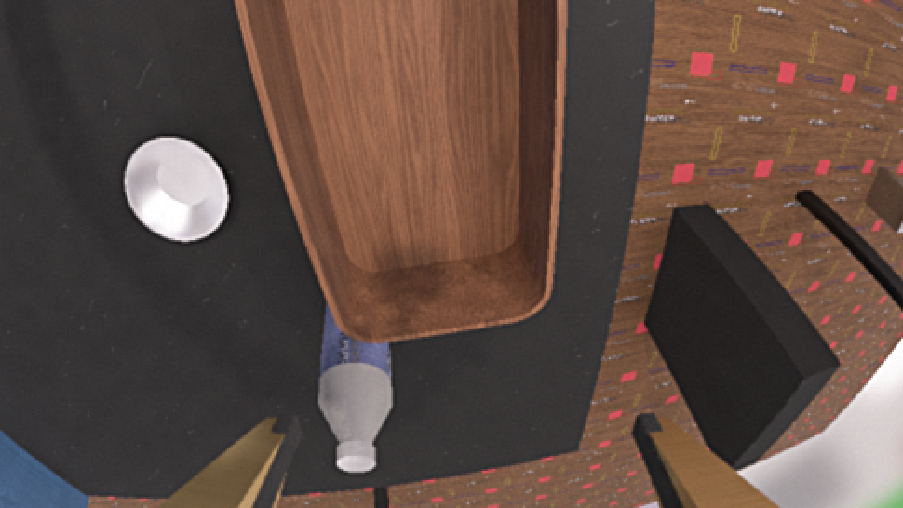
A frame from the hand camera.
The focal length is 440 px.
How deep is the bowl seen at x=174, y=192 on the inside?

2.2 cm

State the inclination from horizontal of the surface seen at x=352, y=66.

0 deg

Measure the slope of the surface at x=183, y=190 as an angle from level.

0 deg

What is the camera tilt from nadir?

38 deg

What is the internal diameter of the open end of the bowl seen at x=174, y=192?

9.4 cm

